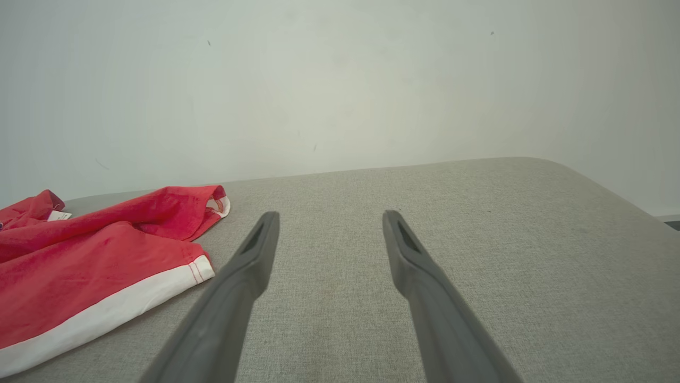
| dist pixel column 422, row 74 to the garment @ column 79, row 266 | 58 cm |
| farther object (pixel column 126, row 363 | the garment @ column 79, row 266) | the garment @ column 79, row 266 |
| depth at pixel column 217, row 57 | 52 cm |
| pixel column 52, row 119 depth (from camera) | 59 cm |
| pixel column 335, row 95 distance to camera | 54 cm |
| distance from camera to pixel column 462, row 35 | 48 cm |
